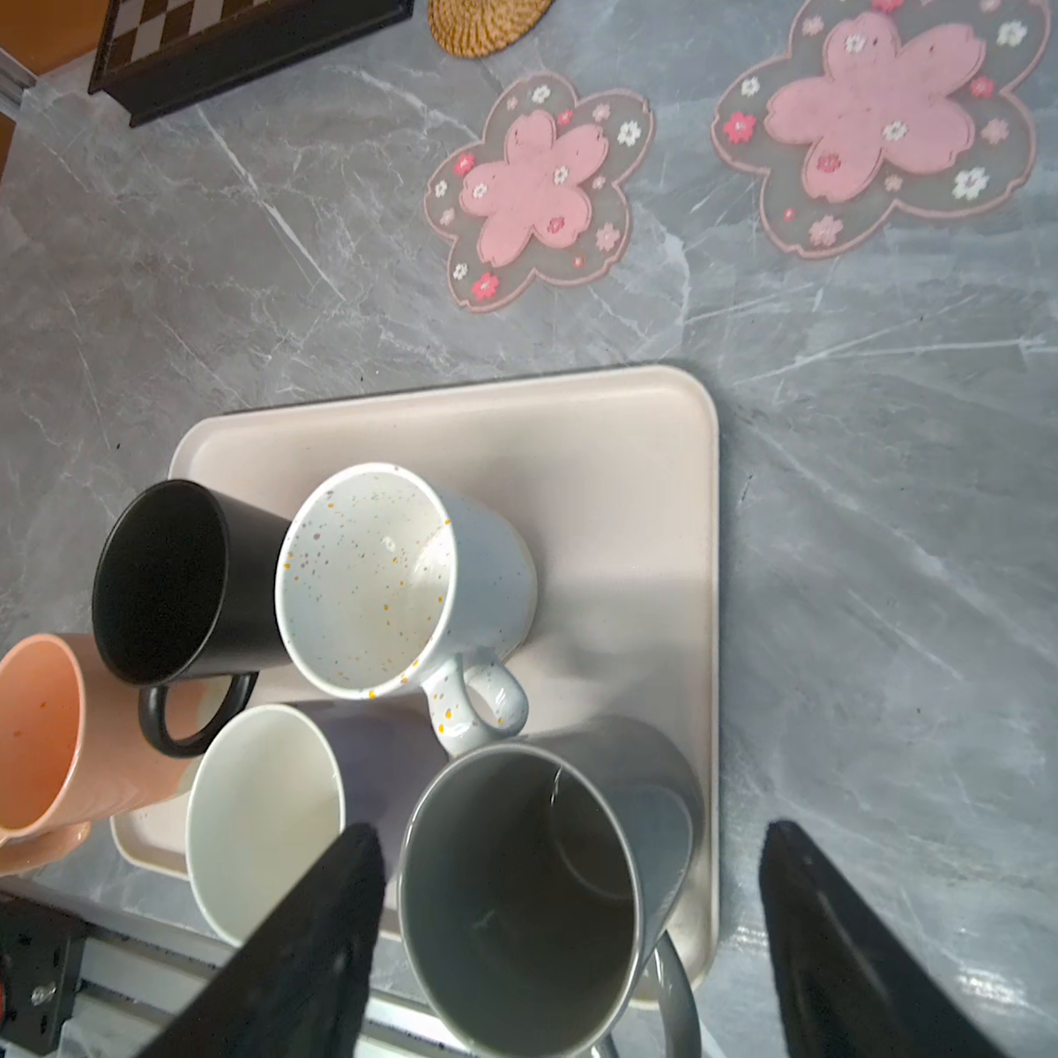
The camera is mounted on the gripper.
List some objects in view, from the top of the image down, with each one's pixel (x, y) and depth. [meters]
- pink flower coaster: [873, 109], 0.298 m
- pink flower coaster: [541, 195], 0.365 m
- beige tray: [609, 479], 0.310 m
- white speckled mug: [388, 582], 0.317 m
- black mug: [183, 584], 0.309 m
- gray mug: [510, 935], 0.215 m

